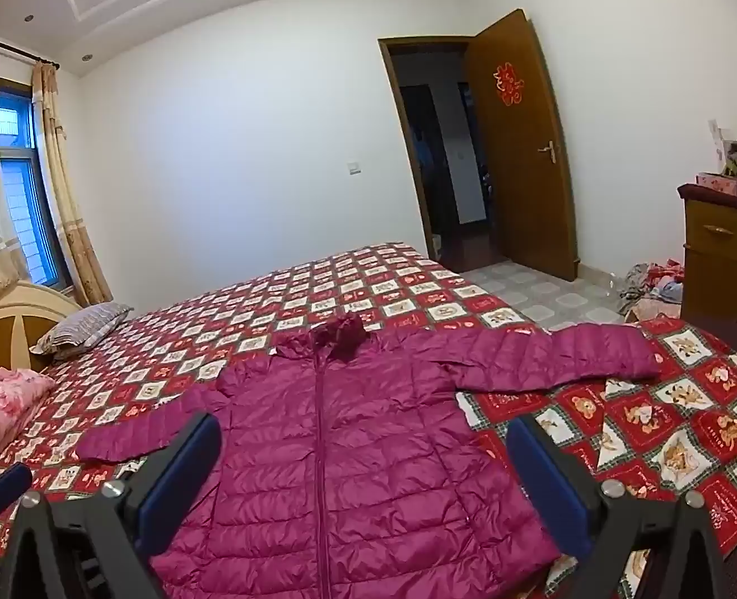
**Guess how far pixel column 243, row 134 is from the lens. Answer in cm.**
229.4 centimeters

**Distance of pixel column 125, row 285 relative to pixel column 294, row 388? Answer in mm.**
2551 millimeters

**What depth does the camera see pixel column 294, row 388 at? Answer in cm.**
59.8 centimeters

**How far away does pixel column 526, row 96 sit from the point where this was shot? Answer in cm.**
207.6 centimeters

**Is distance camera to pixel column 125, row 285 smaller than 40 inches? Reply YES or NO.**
NO

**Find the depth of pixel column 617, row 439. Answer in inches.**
12.0 inches

